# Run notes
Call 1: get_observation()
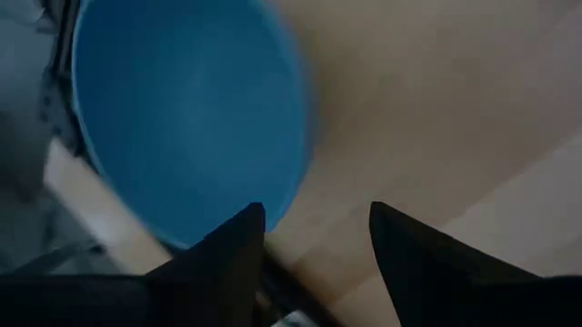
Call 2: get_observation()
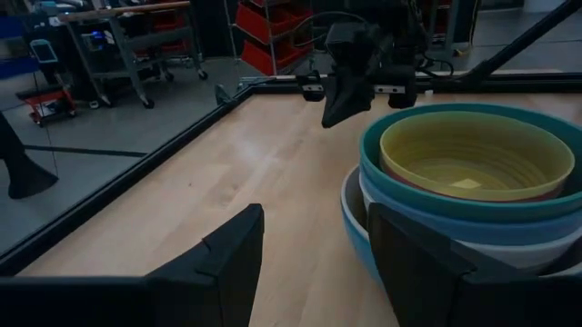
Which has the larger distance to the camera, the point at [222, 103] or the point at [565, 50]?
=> the point at [565, 50]
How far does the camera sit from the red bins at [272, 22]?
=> 2660 mm
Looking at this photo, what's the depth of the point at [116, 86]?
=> 3339 mm
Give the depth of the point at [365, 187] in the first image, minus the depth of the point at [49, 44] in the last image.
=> -2732 mm
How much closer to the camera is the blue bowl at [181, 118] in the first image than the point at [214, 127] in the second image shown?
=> 393 mm
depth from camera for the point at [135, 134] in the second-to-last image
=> 196 mm
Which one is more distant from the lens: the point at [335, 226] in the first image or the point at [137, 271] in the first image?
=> the point at [137, 271] in the first image
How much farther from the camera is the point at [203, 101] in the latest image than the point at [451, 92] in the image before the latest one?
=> 2880 mm
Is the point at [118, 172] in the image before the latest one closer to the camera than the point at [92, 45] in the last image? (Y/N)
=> Y
